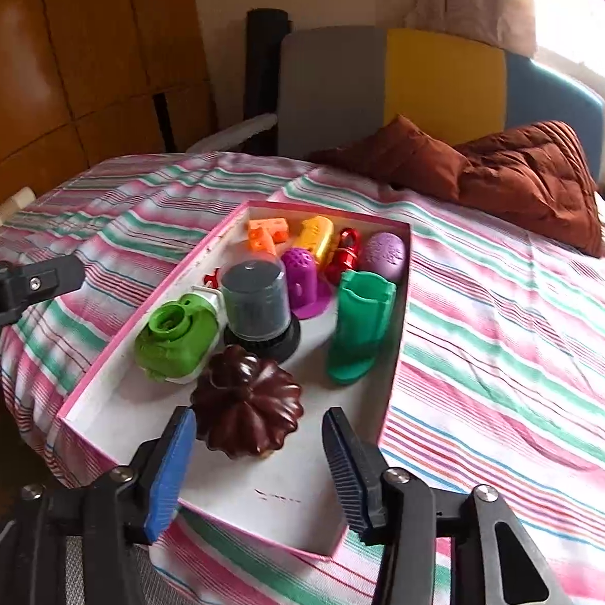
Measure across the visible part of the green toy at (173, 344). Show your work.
Physical size: about 7.0 cm
Edge pixels: (154, 379), (202, 295)
Size in the image = sqrt((202 - 154)^2 + (379 - 295)^2) = 97 px
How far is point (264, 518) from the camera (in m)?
0.15
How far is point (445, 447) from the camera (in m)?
0.17
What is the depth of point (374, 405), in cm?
18.7
